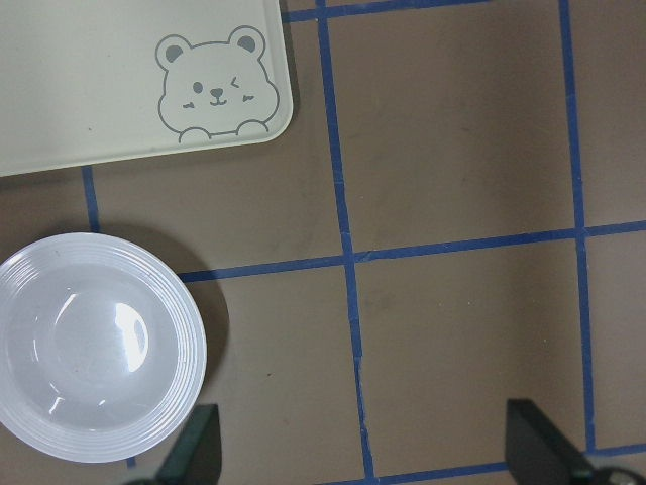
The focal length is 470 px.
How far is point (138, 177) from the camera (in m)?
0.458
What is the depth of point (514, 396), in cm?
49.2
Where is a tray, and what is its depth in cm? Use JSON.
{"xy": [101, 81], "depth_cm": 44.4}
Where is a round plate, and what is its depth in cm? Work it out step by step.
Location: (193, 355)
Edges: (103, 234), (103, 462)
Apparent span = 462 - 234 = 228 px
Actual span ≈ 22.3 cm
Distance from the camera = focal length · actual span / apparent span = 470 · 22.3 / 228 = 46.0 cm
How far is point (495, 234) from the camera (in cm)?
47.3
